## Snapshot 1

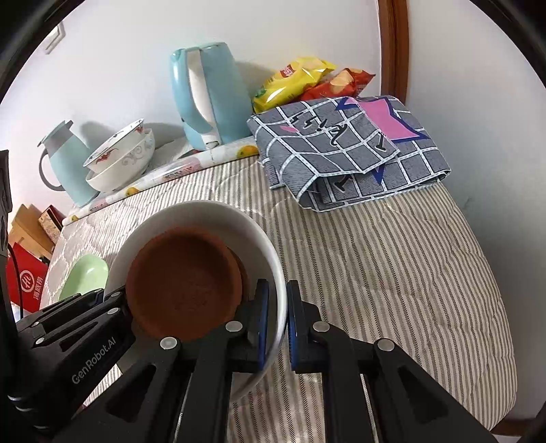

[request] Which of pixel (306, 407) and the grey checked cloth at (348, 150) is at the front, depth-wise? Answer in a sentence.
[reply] The nearer to the camera, of pixel (306, 407) and the grey checked cloth at (348, 150), is pixel (306, 407).
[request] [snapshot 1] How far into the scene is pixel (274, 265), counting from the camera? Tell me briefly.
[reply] Pixel (274, 265) lies at roughly 4 inches from the camera.
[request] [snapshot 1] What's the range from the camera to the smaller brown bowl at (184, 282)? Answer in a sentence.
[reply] The range from the camera to the smaller brown bowl at (184, 282) is 5 inches.
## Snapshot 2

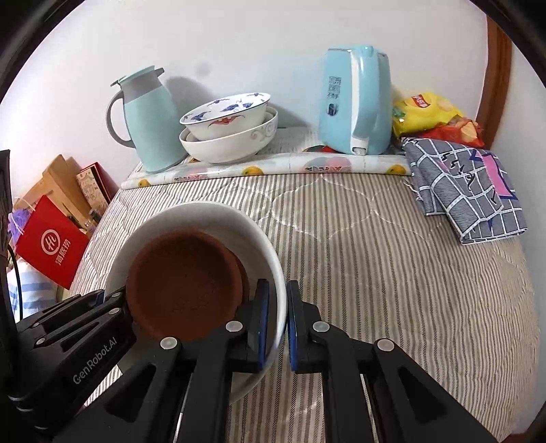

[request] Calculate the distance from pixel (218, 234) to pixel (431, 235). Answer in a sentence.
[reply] A string stretched from pixel (218, 234) to pixel (431, 235) would measure 11 inches.
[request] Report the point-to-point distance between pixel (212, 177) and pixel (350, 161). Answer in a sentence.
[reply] Measured point to point, pixel (212, 177) and pixel (350, 161) are 9 inches apart.
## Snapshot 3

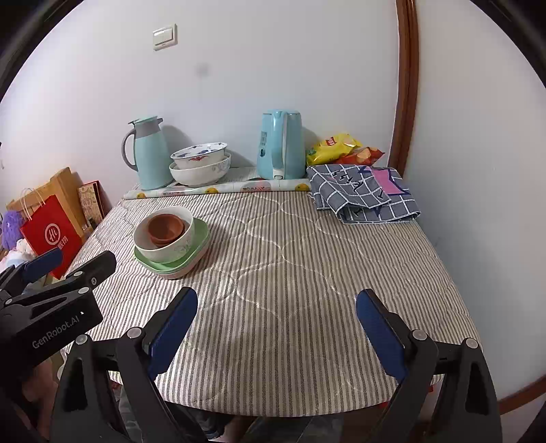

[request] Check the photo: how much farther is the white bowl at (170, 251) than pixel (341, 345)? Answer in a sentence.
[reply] Relative to pixel (341, 345), the white bowl at (170, 251) is further back by 2 inches.
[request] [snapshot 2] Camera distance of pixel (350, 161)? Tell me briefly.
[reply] The distance from the camera to pixel (350, 161) is 12 inches.
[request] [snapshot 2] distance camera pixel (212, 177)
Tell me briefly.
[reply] Pixel (212, 177) appears at a camera distance of 14 inches.
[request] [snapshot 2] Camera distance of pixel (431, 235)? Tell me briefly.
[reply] In camera coordinates, pixel (431, 235) has a depth of 9 inches.
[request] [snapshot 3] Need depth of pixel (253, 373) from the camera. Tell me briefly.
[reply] Pixel (253, 373) appears at a camera distance of 9 inches.
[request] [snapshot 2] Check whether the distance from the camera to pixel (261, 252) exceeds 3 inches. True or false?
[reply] true
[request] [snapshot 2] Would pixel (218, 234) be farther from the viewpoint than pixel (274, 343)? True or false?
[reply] true
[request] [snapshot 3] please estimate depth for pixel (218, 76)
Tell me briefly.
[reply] The camera is separated from pixel (218, 76) by 20 inches.
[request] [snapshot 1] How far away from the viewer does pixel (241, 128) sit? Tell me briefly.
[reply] Along the camera's viewing axis, pixel (241, 128) is 14 inches out.
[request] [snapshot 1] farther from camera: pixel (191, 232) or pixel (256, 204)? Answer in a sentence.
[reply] Between pixel (191, 232) and pixel (256, 204), the greater distance from the camera belongs to pixel (256, 204).
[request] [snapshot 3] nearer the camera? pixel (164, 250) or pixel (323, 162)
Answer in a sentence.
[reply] Pixel (164, 250) and pixel (323, 162) differ in depth, and the closer of them is pixel (164, 250).
